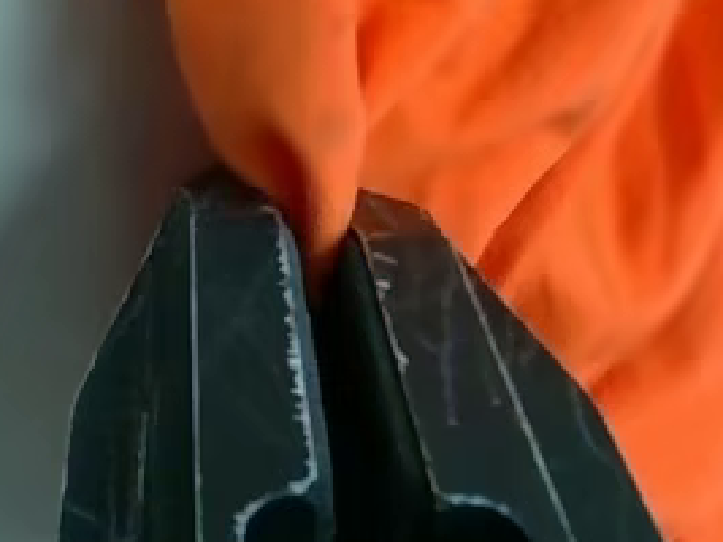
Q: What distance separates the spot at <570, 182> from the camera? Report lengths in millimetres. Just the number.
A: 111
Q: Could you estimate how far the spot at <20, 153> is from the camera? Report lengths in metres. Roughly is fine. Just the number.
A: 0.09
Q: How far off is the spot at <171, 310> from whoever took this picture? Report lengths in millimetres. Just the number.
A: 69
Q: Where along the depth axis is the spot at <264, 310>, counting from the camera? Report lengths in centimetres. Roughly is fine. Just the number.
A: 7
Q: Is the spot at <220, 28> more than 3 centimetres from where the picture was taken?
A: yes
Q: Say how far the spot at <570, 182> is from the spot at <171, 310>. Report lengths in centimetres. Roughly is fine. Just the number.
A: 5
